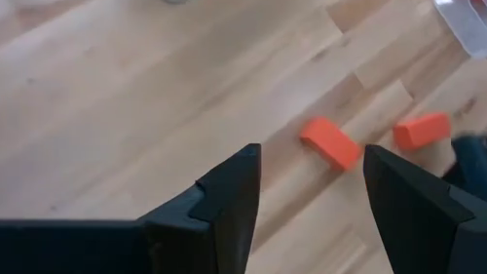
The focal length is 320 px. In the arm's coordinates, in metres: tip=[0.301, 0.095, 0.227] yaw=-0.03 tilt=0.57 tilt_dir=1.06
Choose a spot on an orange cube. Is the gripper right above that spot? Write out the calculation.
Orange cube: at (322, 136)
Going straight down, the gripper lands at: (235, 156)
Error right in the picture ≈ 0.088 m
Error up in the picture ≈ 0.022 m
Picture right, in the arm's axes = (cos(yaw), sin(yaw)) = (cos(-0.03), sin(-0.03)) = (1.000, -0.030)
Picture up, in the arm's axes = (-sin(yaw), cos(yaw)) = (0.030, 1.000)
Move = error right · picture right + error up · picture up = 0.088 · (1.000, -0.030) + 0.022 · (0.030, 1.000) = (0.089, 0.019) m
Goal = tip + move = (0.301, 0.095) + (0.089, 0.019) = (0.390, 0.114) m
Distance to move = √(0.089² + 0.019²) = 0.091 m
Lined up (within 0.02 m)? 0.091 ≥ 0.02, so no
